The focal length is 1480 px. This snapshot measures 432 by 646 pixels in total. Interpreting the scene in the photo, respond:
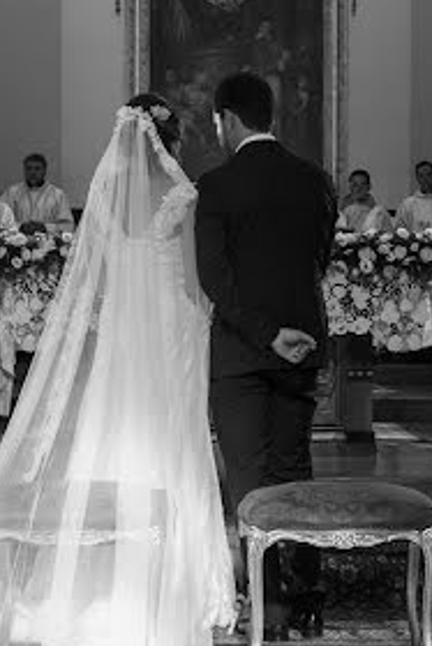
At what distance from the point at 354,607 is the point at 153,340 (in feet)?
5.79

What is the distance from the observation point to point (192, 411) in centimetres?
475

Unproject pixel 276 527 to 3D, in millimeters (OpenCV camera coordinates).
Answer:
(184, 621, 4567)

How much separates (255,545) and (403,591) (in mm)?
1359

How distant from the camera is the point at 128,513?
13.5ft

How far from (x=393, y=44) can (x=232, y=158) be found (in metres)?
10.5

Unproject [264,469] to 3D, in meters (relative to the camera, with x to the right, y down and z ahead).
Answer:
(0.16, 0.49, 5.04)

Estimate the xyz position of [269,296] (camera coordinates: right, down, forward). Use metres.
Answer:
(0.18, -0.09, 4.91)

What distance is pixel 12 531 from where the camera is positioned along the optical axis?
4.19 m

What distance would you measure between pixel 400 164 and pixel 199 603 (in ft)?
35.8

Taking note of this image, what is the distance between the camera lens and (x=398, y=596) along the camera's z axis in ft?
18.7

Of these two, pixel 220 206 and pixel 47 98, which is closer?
pixel 220 206

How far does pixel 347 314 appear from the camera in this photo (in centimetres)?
787

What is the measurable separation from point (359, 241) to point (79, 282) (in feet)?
11.8

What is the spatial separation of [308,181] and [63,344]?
111 centimetres

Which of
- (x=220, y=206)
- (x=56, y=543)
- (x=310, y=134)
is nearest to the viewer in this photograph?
(x=56, y=543)

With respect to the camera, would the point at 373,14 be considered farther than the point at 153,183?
Yes

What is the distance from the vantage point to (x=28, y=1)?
48.5ft

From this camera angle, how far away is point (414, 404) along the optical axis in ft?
35.7

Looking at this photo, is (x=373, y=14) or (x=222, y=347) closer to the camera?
(x=222, y=347)

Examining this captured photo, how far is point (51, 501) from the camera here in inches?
168

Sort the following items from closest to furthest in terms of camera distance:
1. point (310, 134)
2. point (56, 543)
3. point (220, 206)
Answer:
point (56, 543) < point (220, 206) < point (310, 134)

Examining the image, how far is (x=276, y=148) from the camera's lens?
492cm
